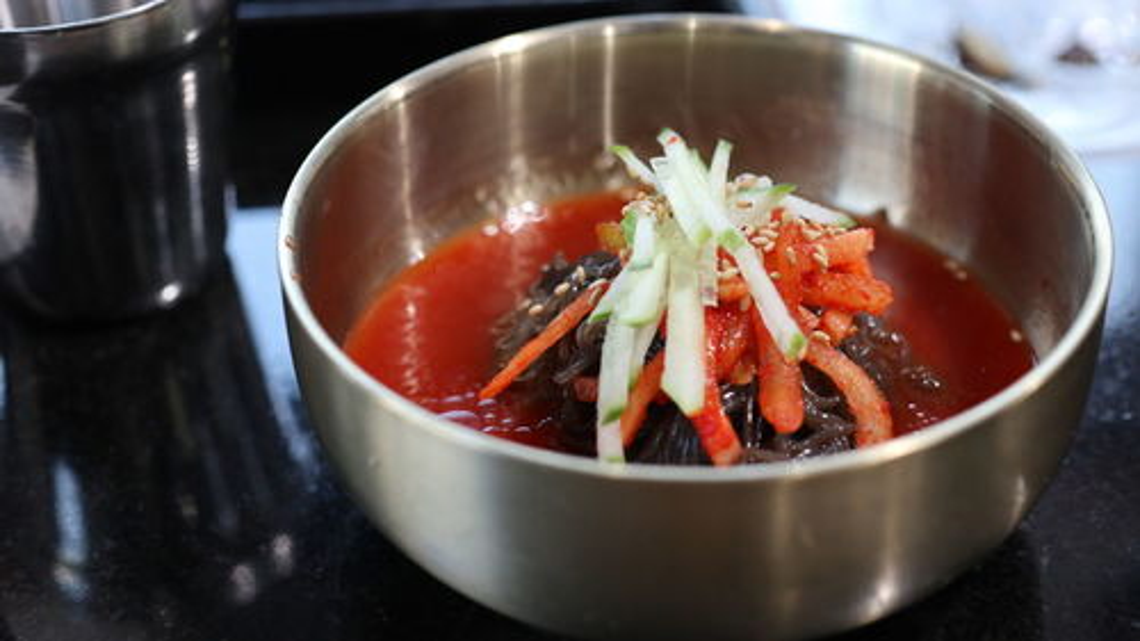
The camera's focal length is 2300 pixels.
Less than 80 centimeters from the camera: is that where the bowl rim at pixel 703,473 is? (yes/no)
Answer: Yes
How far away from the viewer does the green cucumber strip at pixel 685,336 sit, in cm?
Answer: 52.1 centimeters
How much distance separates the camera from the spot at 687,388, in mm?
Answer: 513 millimeters
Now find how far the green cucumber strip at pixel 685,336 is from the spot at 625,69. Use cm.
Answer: 16.4 centimeters
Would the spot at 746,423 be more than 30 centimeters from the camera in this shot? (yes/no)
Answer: Yes
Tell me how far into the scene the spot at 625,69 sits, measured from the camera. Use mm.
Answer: 666 millimeters
